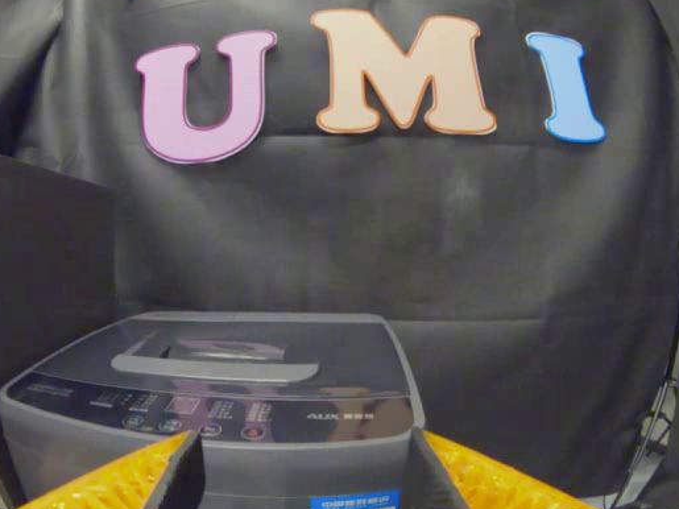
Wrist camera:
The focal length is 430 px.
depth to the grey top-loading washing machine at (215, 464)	242 millimeters
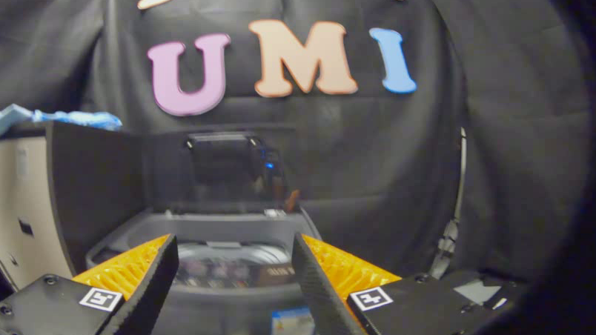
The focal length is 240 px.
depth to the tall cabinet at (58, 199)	204 millimeters
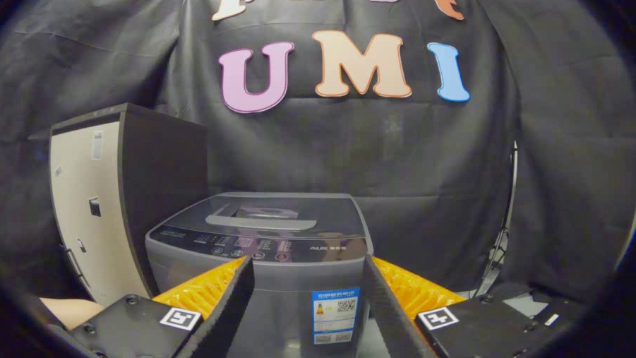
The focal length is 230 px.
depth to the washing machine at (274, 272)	258 millimeters
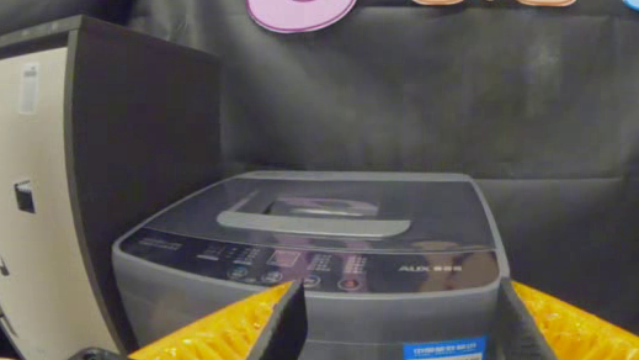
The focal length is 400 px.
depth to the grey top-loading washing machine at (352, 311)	267 millimeters
